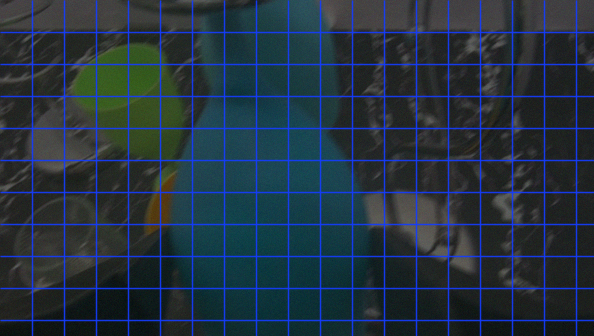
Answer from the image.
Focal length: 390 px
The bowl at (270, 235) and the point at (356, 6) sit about 0.543m from each other.
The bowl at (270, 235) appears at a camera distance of 0.109m.
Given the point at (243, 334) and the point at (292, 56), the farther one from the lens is the point at (292, 56).
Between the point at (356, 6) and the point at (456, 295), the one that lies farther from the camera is the point at (356, 6).
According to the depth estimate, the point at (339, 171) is 0.122m from the camera.
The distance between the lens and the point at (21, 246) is 0.298m.
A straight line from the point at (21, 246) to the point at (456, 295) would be 0.339m long.
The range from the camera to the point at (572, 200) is 0.396m.
